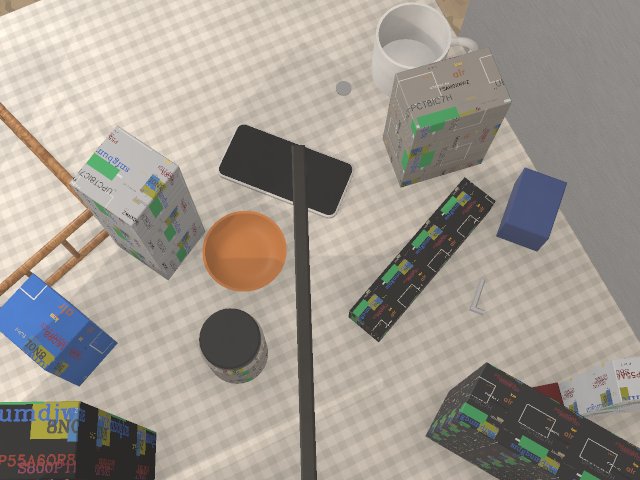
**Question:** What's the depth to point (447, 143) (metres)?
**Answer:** 0.894m

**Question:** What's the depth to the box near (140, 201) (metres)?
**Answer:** 0.766m

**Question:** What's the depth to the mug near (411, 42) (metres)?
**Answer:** 1.038m

